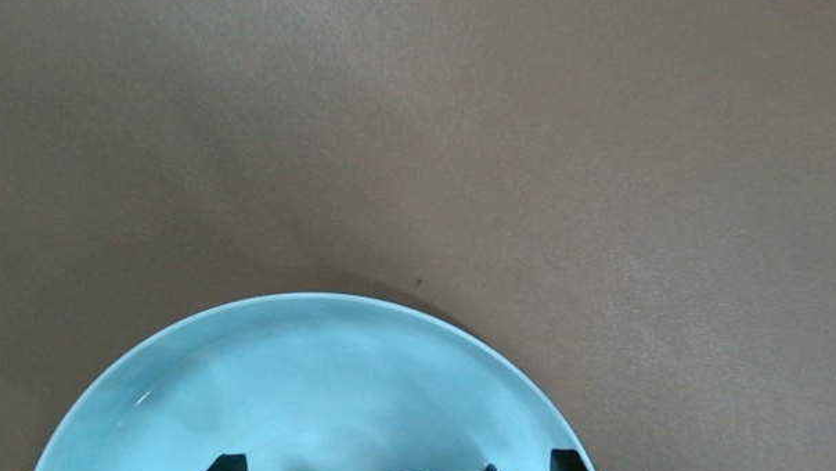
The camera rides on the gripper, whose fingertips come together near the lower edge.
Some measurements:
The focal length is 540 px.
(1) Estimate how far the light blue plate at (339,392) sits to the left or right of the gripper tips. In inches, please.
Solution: 0.8 inches to the left
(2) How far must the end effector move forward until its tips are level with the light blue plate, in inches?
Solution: 0.6 inches
